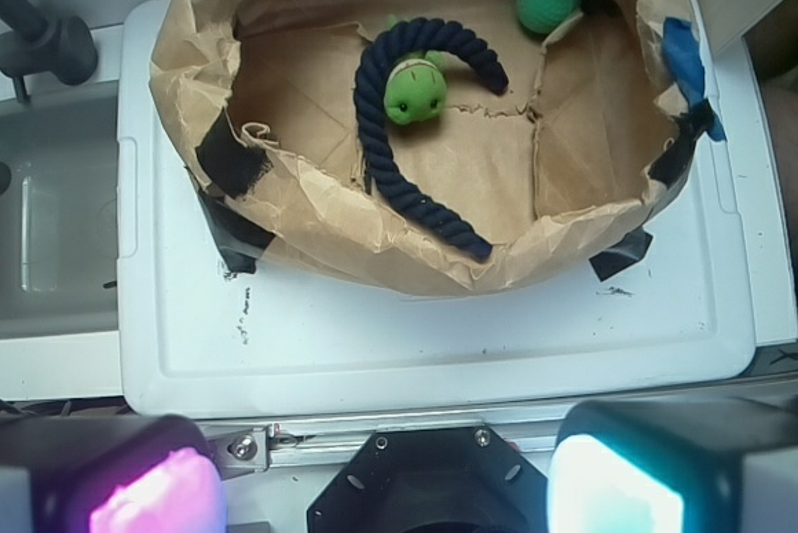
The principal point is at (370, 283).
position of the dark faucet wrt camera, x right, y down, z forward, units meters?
(-0.231, -0.172, 0.281)
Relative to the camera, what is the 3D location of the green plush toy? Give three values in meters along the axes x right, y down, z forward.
(0.026, -0.109, 0.255)
